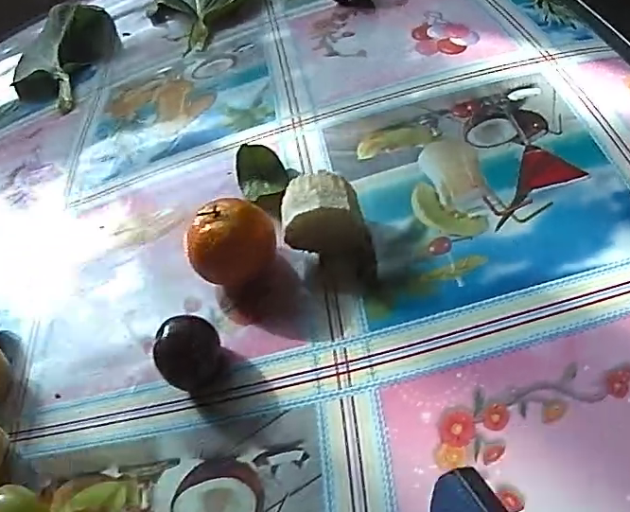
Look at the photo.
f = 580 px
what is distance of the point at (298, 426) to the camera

193mm

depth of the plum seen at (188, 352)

205mm

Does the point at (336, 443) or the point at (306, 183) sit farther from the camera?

the point at (306, 183)

